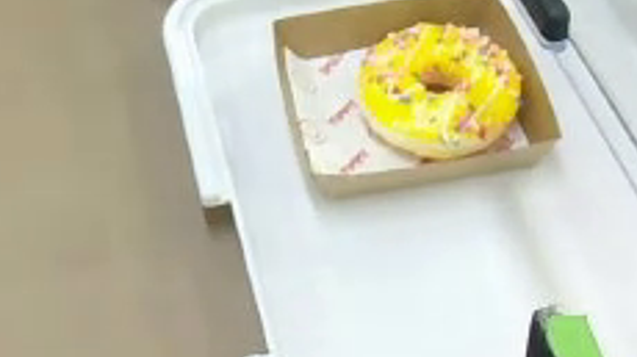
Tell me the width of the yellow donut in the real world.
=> Around 3.6 inches
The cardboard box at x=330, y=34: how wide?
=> Around 5.9 inches
